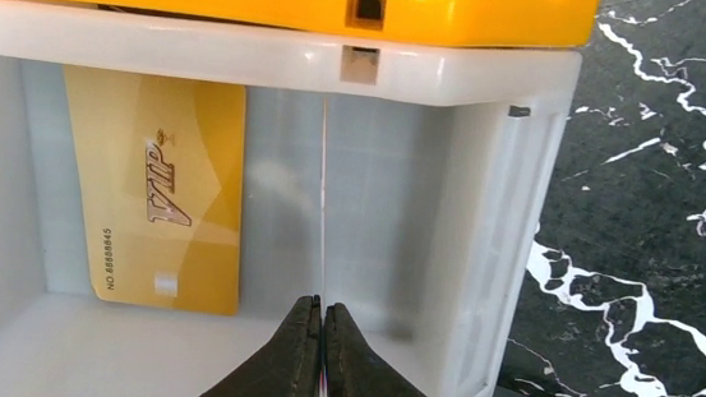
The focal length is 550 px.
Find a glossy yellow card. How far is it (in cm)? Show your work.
Pixel: (158, 124)
Edges: (82, 188), (241, 194)
Size in pixels = √((241 − 82)² + (194 − 188)²) = 159 px
Real size ≈ 5.6 cm
Distance = focal length × real size ÷ size in pixels = 550 × 5.6 ÷ 159 = 19.4 cm
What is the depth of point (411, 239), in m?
0.196
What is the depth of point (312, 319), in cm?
12.4
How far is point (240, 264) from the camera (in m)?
0.203
